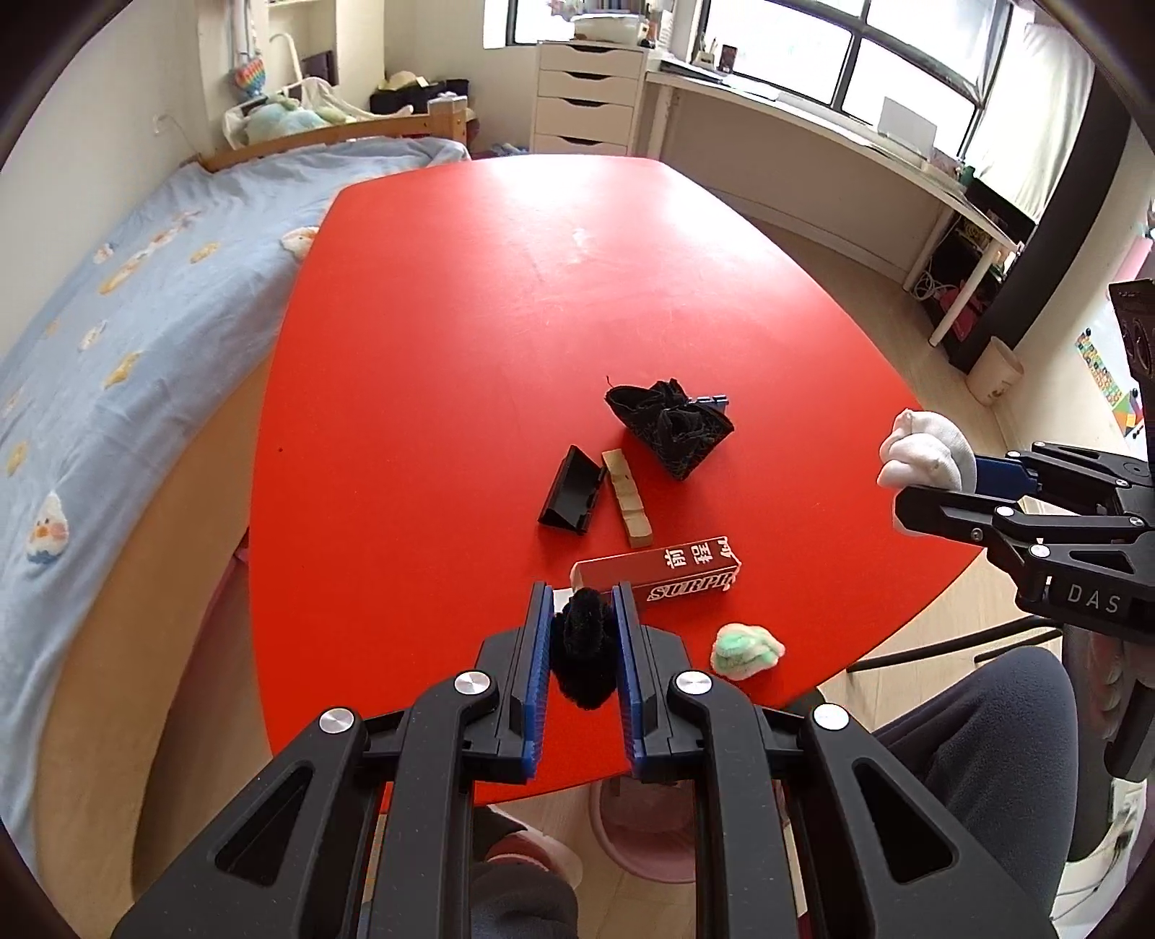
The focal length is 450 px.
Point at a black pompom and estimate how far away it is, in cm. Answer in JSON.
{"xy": [585, 647], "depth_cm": 10.0}
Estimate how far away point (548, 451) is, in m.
0.248
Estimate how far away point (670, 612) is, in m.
0.205
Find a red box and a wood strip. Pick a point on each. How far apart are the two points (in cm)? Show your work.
Red box: pixel (661, 575), depth ≈ 19.9 cm
Wood strip: pixel (626, 497), depth ≈ 23.1 cm
Difference in the image plane ≈ 3.8 cm
Depth difference = 23.1 − 19.9 = 3.2 cm
Distance = √(difference in the image plane² + depth difference²) = √(3.8² + 3.2²) = 5.0 cm
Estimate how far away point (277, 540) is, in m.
0.201
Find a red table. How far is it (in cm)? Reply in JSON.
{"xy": [470, 347], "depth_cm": 28.9}
